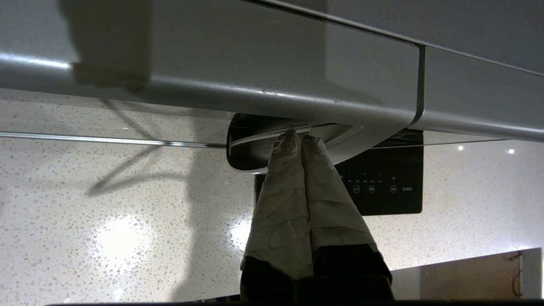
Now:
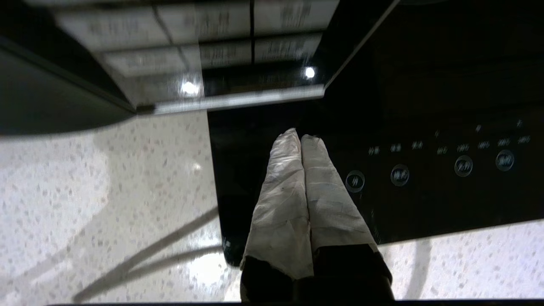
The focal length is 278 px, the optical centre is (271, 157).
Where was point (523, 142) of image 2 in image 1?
[380, 183]
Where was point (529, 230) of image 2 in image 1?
[375, 220]
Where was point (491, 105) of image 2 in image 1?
[371, 164]
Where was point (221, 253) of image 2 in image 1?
[252, 213]
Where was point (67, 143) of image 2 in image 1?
[188, 149]
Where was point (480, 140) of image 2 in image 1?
[364, 179]
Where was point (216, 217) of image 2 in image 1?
[253, 196]
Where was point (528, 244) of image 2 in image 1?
[374, 226]
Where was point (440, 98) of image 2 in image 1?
[353, 158]
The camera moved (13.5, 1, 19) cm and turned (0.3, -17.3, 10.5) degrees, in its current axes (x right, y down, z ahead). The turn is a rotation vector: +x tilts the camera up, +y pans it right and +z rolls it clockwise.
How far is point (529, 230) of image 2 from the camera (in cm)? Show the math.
Match in image 1: (375, 220)
Lens distortion: small
With the camera's turn undone = (375, 220) rotated by (-0.3, 17.3, -10.5) degrees = (499, 201)
Parallax in x = 499 − 529 = -30 px
Pixels from centre = 499 − 271 = 228 px
Depth = (focal length × move right − pixels from centre × move ahead) / parallax = (278 × 13.5 − 228 × 19) / (-30) = (3753 − 4332) / (-30) = -579 / (-30) = 19.3 cm
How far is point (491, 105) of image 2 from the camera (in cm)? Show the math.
Match in image 1: (371, 164)
Lens distortion: small
With the camera's turn undone = (371, 164) rotated by (-0.3, 17.3, -10.5) degrees = (480, 137)
Parallax in y = 137 − 105 = 32 px
Pixels from centre = 137 − 157 = -20 px
Depth = (focal length × move down − pixels from centre × move ahead) / parallax = (278 × 1 − (-20) × 19) / 32 = (278 − (-380)) / 32 = 658 / 32 = 20.6 cm
